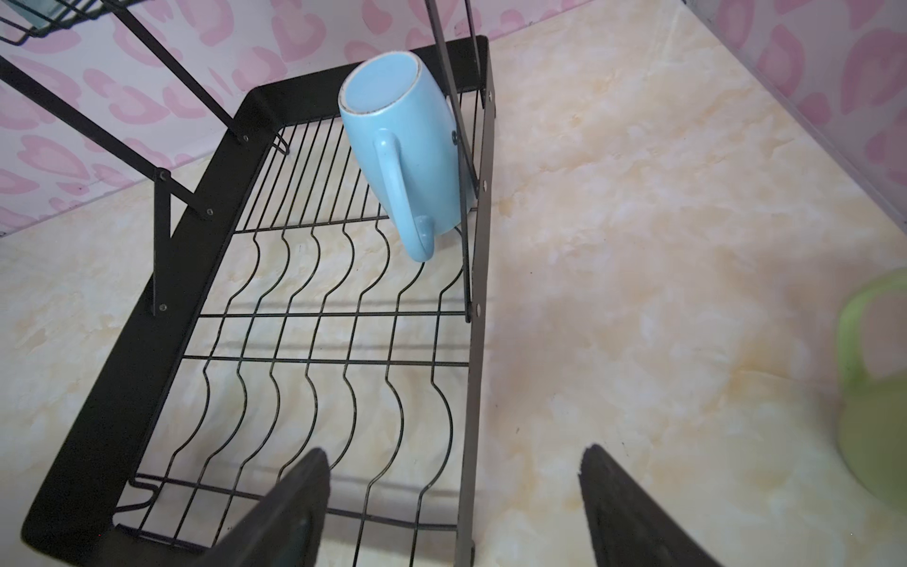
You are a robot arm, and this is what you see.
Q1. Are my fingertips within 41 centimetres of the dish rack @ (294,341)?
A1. yep

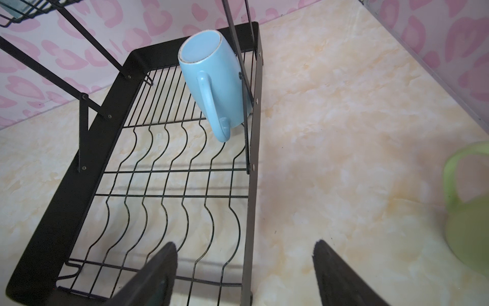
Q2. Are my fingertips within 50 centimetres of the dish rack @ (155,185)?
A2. yep

